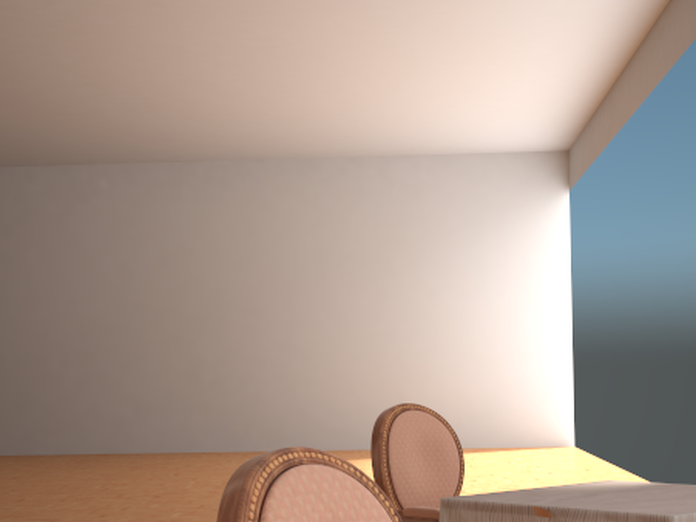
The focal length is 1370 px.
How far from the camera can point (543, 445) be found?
1839cm

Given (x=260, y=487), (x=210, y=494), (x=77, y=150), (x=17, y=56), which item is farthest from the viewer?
(x=77, y=150)

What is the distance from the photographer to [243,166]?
18.9 meters

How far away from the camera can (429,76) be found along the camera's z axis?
1390 cm

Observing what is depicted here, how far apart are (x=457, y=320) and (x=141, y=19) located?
8292 millimetres

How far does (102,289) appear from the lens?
18882mm

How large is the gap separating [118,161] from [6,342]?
116 inches

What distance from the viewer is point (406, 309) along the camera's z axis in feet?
61.2

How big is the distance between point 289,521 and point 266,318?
17018mm

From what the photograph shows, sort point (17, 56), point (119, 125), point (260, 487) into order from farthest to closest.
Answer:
point (119, 125)
point (17, 56)
point (260, 487)

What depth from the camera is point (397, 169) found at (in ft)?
61.7

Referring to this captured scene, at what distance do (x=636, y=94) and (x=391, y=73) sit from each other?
2.41 m

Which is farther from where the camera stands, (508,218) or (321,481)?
(508,218)

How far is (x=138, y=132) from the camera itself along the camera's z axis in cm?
1663

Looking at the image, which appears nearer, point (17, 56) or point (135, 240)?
point (17, 56)

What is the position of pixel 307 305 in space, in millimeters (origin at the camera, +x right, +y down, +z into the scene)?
(-551, 608, 18716)

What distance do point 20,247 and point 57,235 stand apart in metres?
0.55

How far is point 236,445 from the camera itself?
61.1ft

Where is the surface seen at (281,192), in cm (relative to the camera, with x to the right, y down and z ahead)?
(-91, -93, 1886)

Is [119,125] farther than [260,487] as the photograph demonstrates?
Yes

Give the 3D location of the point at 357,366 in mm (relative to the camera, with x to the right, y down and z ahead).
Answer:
(125, 1446, 18616)

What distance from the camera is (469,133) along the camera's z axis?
17237mm

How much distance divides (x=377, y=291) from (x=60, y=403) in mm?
4640
